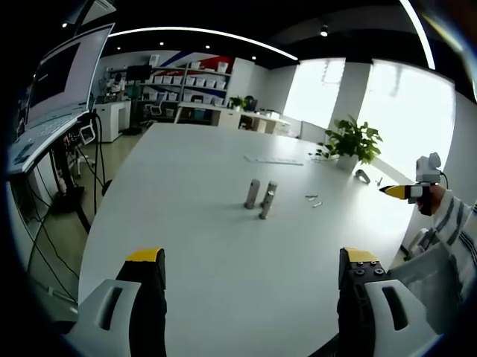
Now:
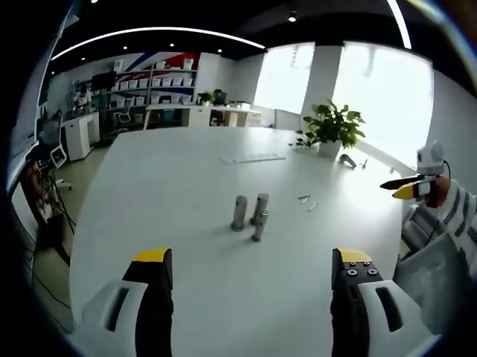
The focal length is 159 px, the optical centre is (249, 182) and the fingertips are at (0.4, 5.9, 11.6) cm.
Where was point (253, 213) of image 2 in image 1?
[263, 198]
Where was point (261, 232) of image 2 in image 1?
[267, 211]
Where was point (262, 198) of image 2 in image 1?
[272, 184]
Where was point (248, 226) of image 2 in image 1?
[258, 207]
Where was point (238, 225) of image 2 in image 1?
[249, 205]
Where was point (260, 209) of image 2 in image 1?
[268, 192]
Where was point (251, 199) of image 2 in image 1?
[263, 185]
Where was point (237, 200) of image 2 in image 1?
[252, 182]
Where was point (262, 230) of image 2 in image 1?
[268, 208]
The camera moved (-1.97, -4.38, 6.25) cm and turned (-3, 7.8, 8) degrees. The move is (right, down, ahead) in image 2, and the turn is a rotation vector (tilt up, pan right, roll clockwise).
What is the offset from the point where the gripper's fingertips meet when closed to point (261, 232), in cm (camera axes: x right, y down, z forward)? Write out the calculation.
Match in image 1: (267, 211)
Lens distortion: small
With the camera's turn undone = (267, 211) rotated by (3, -7.8, -8) degrees = (249, 201)
Shift in y = 201 - 232 = -31 px
Pixels from centre = 201 - 182 = 19 px
Depth = (focal length * move down - pixels from centre * move ahead) / shift = (159 * (-4.38) - 19 * 6.25) / (-31) = (-696.42 - 118.75) / (-31) = -815.17 / (-31) = 26.3 cm
Right of the camera: about 2.2 cm
Down from the camera: about 8.6 cm
Offset = (right, down, depth) - fingertips = (2.2, 8.6, 26.3) - (0.4, 5.9, 11.6) = (1.8, 2.7, 14.7) cm
Between the fingers? no
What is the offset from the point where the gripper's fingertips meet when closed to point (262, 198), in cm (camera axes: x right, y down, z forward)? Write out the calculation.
Match in image 1: (272, 184)
Lens distortion: small
With the camera's turn undone = (272, 184) rotated by (3, -7.8, -8) degrees = (250, 174)
Shift in y = 174 - 198 = -24 px
Pixels from centre = 174 - 182 = -8 px
Depth = (focal length * move down - pixels from centre * move ahead) / shift = (159 * (-4.38) - (-8) * 6.25) / (-24) = (-696.42 - (-50)) / (-24) = -646.42 / (-24) = 26.9 cm
Right of the camera = (x - centre x) * depth / focal length = (262 - 249) * 26.9 / 159 = 2.2 cm
Down from the camera = (y - centre y) * depth / focal length = (198 - 182) * 26.9 / 159 = 2.7 cm
Offset = (right, down, depth) - fingertips = (2.2, 2.7, 26.9) - (0.4, 5.9, 11.6) = (1.8, -3.2, 15.3) cm
Between the fingers? no
